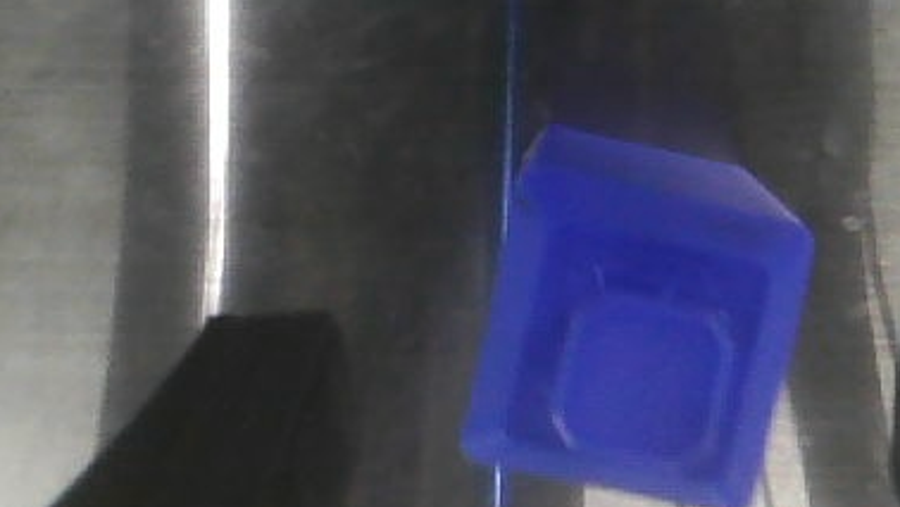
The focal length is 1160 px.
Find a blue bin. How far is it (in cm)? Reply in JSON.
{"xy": [655, 267], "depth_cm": 16.8}
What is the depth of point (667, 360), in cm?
16.6
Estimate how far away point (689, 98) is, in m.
0.233
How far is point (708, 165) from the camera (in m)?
0.222
